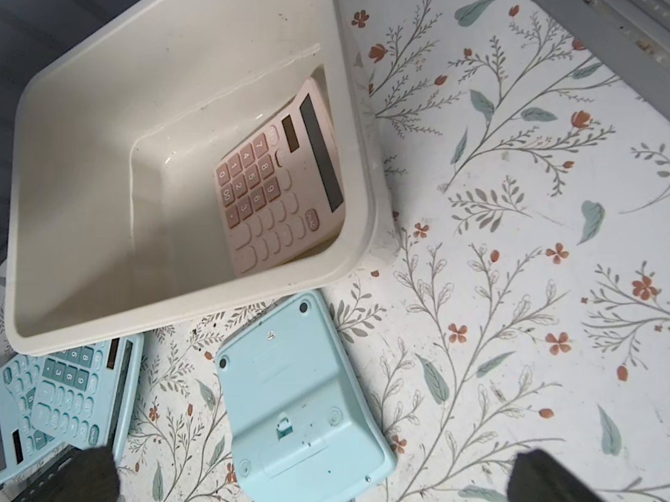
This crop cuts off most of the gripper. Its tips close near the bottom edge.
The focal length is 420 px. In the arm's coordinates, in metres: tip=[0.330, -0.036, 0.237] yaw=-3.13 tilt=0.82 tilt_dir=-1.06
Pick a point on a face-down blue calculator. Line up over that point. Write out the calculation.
Face-down blue calculator: pixel (299, 410)
Spot straight below the gripper: (468, 381)
Offset right in the image ≈ -0.120 m
Offset up in the image ≈ -0.024 m
Image right, in the arm's axes = (cos(yaw), sin(yaw)) = (cos(-3.13), sin(-3.13)) = (-1.000, -0.012)
Image up, in the arm's axes = (-sin(yaw), cos(yaw)) = (0.012, -1.000)
Move = offset right × image right + offset up × image up = -0.120 × (-1.000, -0.012) + (-0.024) × (0.012, -1.000) = (0.120, 0.025) m
New position = tip + move = (0.330, -0.036) + (0.120, 0.025) = (0.450, -0.011) m
Distance to move = √(0.120² + 0.025²) = 0.123 m
Lined up before the move (within 0.02 m)? 0.123 ≥ 0.02, so no
